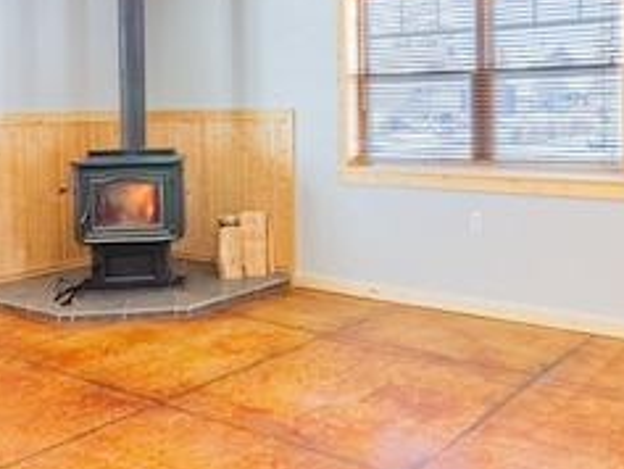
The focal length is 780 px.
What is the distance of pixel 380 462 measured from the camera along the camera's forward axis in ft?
9.47

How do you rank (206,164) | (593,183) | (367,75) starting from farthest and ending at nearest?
(206,164)
(367,75)
(593,183)

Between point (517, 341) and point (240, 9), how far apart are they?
3104 millimetres

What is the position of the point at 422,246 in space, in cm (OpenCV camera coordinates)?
(70, 5, 497)

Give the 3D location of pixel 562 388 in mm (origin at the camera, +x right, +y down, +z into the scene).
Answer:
(1111, 664, 3560)

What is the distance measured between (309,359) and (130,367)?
0.88 metres

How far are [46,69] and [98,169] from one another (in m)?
1.20

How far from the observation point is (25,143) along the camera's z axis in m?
5.59

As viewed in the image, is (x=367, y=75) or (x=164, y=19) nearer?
(x=367, y=75)

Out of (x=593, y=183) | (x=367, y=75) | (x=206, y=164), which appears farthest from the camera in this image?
(x=206, y=164)

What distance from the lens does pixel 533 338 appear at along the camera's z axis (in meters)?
4.31

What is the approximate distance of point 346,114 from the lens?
520cm

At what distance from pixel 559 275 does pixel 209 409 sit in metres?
2.18

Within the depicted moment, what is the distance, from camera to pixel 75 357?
4.11 m

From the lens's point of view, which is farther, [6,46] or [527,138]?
[6,46]

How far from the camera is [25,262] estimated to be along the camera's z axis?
18.6 ft

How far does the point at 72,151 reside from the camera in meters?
5.92

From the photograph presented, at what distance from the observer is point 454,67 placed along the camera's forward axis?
4.76 m

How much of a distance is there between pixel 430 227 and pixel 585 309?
1040 millimetres

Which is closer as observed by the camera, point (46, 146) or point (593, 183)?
point (593, 183)

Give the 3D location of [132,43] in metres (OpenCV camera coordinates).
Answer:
(-1.22, -1.31, 5.20)

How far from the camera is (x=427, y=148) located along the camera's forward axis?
498 cm

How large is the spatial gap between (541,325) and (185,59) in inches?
133
